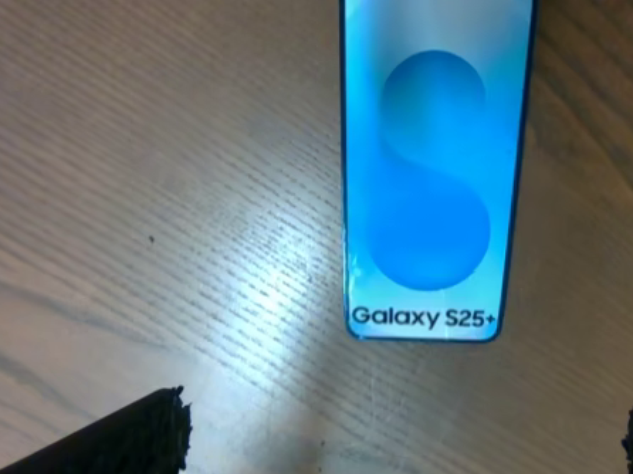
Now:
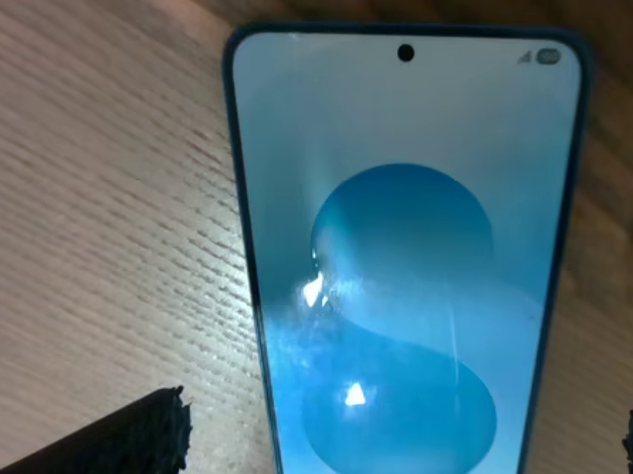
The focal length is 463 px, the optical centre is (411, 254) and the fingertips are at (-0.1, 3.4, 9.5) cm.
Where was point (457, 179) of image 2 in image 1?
[463, 57]
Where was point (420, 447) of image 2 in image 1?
[439, 253]
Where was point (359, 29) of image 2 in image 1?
out of view
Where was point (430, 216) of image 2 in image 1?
[447, 82]
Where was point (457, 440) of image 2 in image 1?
[463, 247]
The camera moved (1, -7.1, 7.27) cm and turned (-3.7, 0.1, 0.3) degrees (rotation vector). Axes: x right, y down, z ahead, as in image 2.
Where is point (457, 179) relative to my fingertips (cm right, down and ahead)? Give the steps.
Match in image 1: (463, 57)
Lens distortion: small
Corrected for the turn = (463, 57) rotated by (3.7, -0.1, -0.3) degrees = (463, 20)
Parallax in y = 20 - 179 = -159 px
Pixels from centre = 20 - 254 = -234 px
Depth = (focal length · move down - pixels from centre · move ahead) / parallax = (463 · (-7.1) - (-234) · 7.27) / (-159) = (-3287.3 - (-1701.18)) / (-159) = -1586.12 / (-159) = 10.0 cm
Right of the camera = (x - centre x) · depth / focal length = (457 - 411) · 10.0 / 463 = 1.0 cm
Down from the camera = (y - centre y) · depth / focal length = (179 - 254) · 10.0 / 463 = -1.6 cm
From the fingertips = (right, down, depth) - fingertips = (1.0, -1.6, 10.0) - (-0.1, 3.4, 9.5) = (1.1, -5.0, 0.5) cm
Between the fingers? no
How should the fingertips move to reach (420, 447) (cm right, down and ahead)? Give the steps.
Match in image 1: (439, 253)
Lens distortion: small
Corrected for the turn = (439, 253) rotated by (3.7, -0.1, -0.3) degrees = (438, 223)
Parallax in y = 223 - 447 = -224 px
Pixels from centre = 223 - 254 = -31 px
Depth = (focal length · move down - pixels from centre · move ahead) / parallax = (463 · (-7.1) - (-31) · 7.27) / (-224) = (-3287.3 - (-225.37)) / (-224) = -3061.93 / (-224) = 13.7 cm
Right of the camera = (x - centre x) · depth / focal length = (420 - 411) · 13.7 / 463 = 0.3 cm
Down from the camera = (y - centre y) · depth / focal length = (447 - 254) · 13.7 / 463 = 5.7 cm
From the fingertips = (right, down, depth) - fingertips = (0.3, 5.7, 13.7) - (-0.1, 3.4, 9.5) = (0.4, 2.3, 4.2) cm
Between the fingers? no
